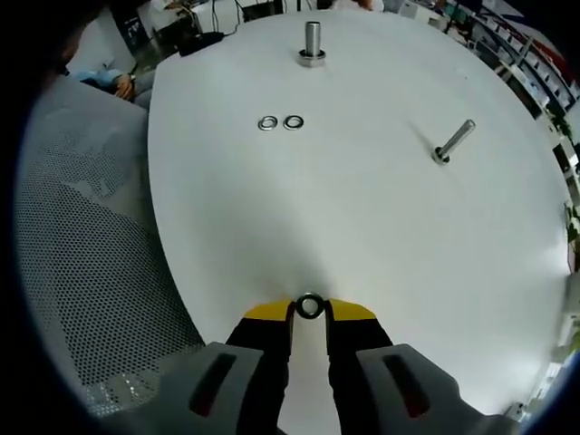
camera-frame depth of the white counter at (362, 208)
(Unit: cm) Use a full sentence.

Looking through the camera, the white counter at (362, 208) is about 14.1 cm away.

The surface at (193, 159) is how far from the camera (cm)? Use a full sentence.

The range from the camera to the surface at (193, 159) is 16.0 cm.

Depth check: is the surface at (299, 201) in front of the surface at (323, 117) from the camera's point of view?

Yep

